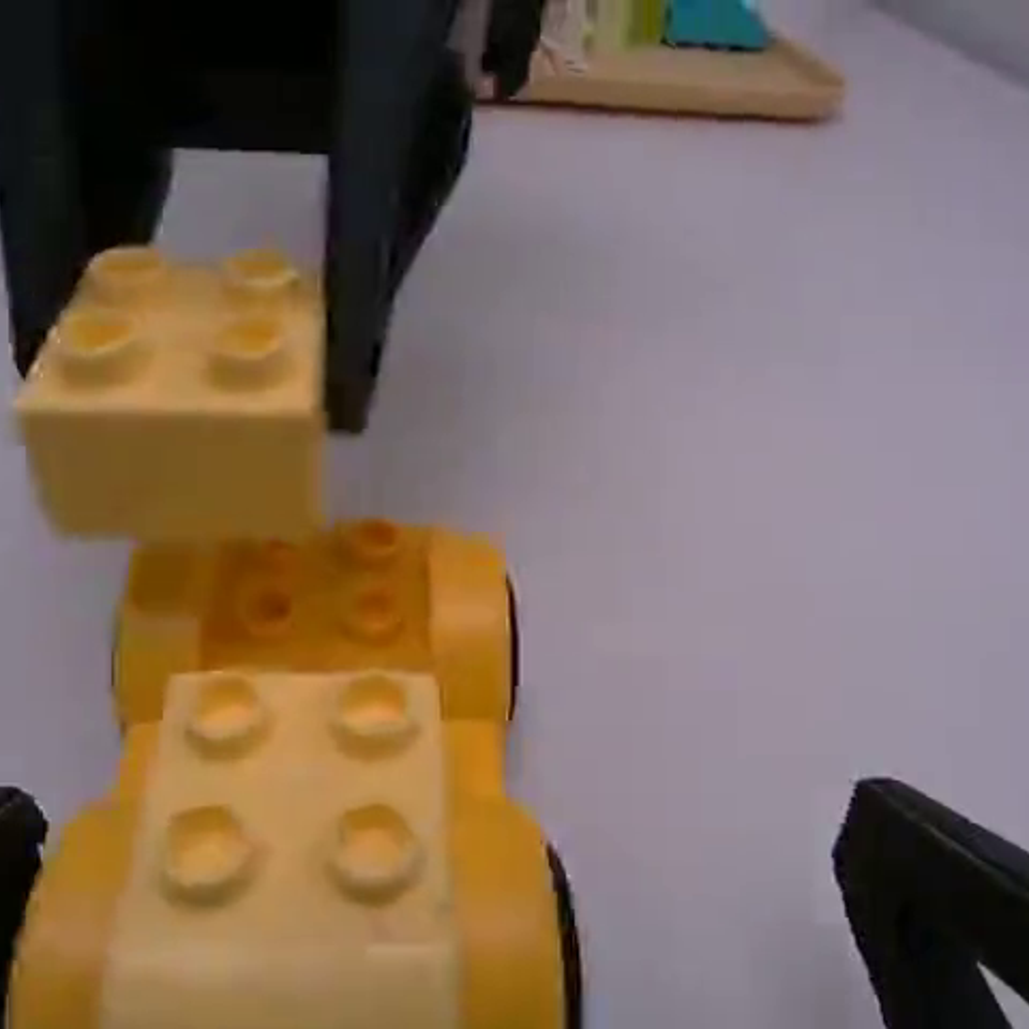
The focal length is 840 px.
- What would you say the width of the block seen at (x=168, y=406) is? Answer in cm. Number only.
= 3.2
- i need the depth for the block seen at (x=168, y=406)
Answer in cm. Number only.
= 8.9
